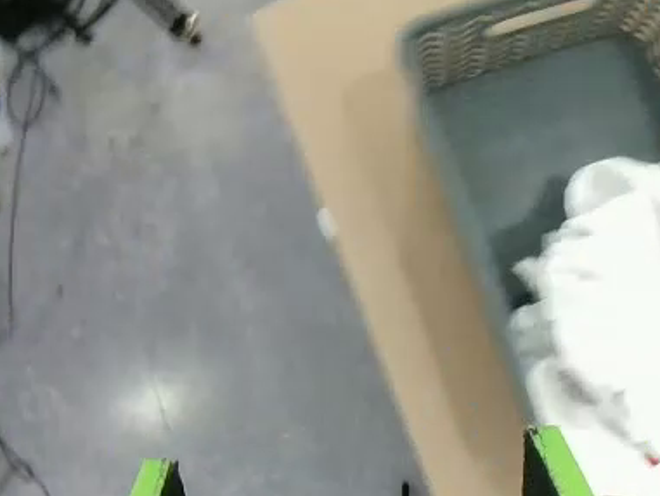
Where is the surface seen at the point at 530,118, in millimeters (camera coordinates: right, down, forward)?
(154, -100, 460)

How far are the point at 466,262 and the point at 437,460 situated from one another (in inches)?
6.07

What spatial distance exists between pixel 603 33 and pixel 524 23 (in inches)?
3.93

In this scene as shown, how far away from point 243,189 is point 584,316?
114.2 centimetres

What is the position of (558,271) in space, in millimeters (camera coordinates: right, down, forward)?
(124, 12, 326)

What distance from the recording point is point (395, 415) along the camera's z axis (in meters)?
1.33

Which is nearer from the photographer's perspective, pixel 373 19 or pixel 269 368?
pixel 373 19

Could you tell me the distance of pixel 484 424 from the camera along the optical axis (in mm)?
457

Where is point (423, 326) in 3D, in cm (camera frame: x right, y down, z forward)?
(7.0, 5.9, 46.8)

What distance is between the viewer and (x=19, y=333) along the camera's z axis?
1.46 m

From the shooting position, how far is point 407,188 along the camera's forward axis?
1.560 ft

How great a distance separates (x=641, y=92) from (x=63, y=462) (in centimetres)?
149.4

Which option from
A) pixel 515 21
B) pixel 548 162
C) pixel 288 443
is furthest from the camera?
pixel 288 443

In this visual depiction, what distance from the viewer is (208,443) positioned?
137.6cm

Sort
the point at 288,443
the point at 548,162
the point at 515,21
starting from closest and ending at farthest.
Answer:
the point at 515,21 → the point at 548,162 → the point at 288,443

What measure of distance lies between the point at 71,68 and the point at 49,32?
146 mm

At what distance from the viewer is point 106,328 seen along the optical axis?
1424 millimetres

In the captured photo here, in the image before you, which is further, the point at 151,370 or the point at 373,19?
the point at 151,370

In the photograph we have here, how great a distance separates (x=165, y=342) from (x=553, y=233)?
1119 mm

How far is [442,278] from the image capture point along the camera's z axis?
0.47 meters

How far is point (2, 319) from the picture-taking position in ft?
4.81

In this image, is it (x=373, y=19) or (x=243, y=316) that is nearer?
(x=373, y=19)

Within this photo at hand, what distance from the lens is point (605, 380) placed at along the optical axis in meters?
0.31
